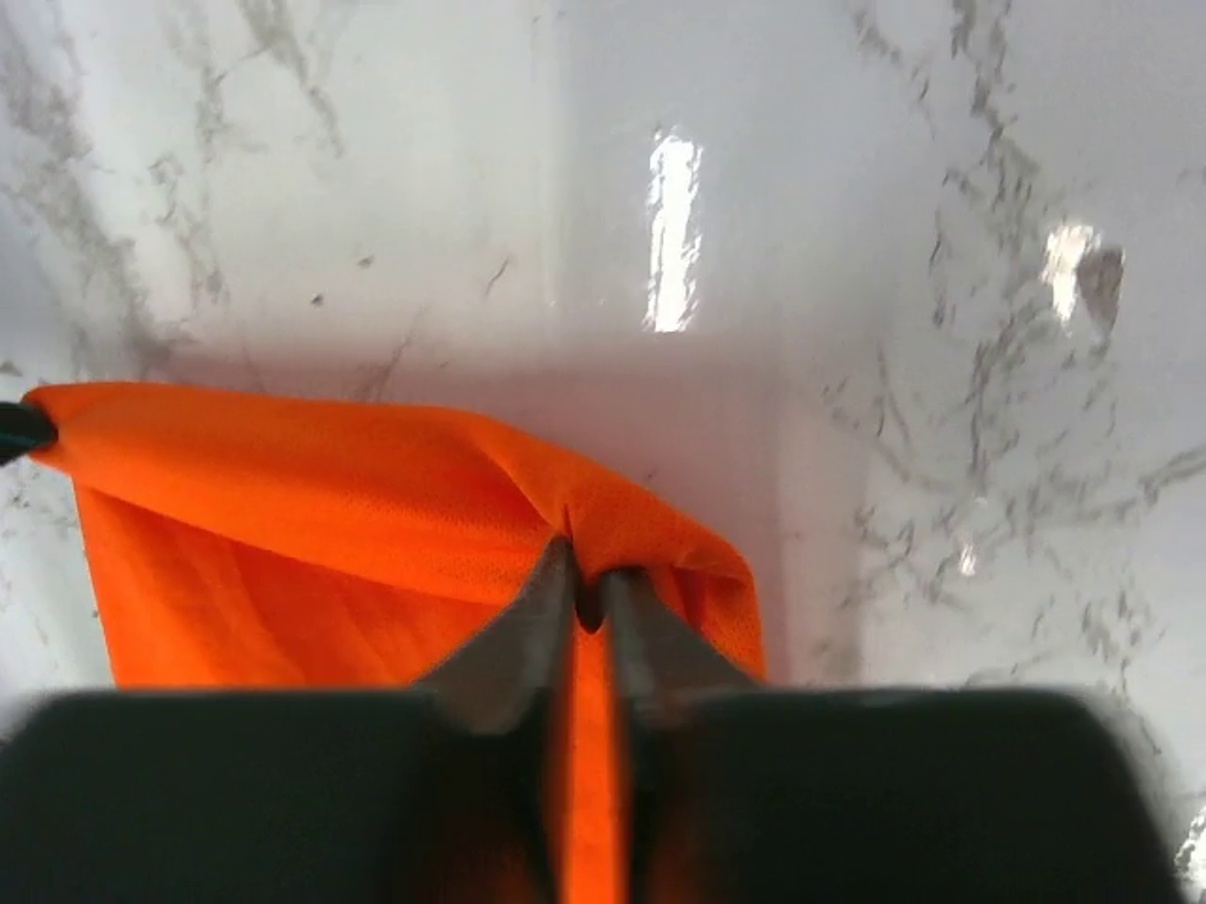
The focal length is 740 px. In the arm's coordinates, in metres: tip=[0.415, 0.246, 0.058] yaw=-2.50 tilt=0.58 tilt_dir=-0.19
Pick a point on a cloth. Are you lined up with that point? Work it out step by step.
Cloth: pixel (277, 541)
Spot straight below the gripper: (661, 468)
Error right in the picture ≈ -0.094 m
Error up in the picture ≈ -0.022 m
Picture right, in the arm's axes = (cos(yaw), sin(yaw)) = (cos(-2.50), sin(-2.50)) = (-0.801, -0.598)
Picture up, in the arm's axes = (-sin(yaw), cos(yaw)) = (0.598, -0.801)
Move = error right · picture right + error up · picture up = -0.094 · (-0.801, -0.598) + (-0.022) · (0.598, -0.801) = (0.062, 0.074) m
Goal = tip + move = (0.415, 0.246) + (0.062, 0.074) = (0.477, 0.320) m
Length of the move = √(0.062² + 0.074²) = 0.097 m
Lined up (within 0.02 m)? 0.097 ≥ 0.02, so no
